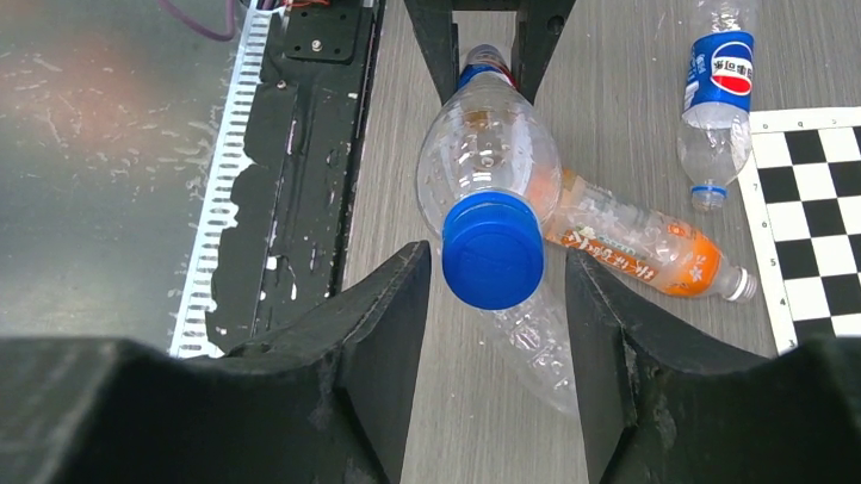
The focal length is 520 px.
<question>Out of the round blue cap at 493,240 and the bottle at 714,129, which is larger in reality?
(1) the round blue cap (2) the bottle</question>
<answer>2</answer>
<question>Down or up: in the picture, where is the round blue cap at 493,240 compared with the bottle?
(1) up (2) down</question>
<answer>2</answer>
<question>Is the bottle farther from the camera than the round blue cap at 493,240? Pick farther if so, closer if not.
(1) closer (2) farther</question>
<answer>2</answer>
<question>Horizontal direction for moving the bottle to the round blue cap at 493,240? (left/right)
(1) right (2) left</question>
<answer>2</answer>
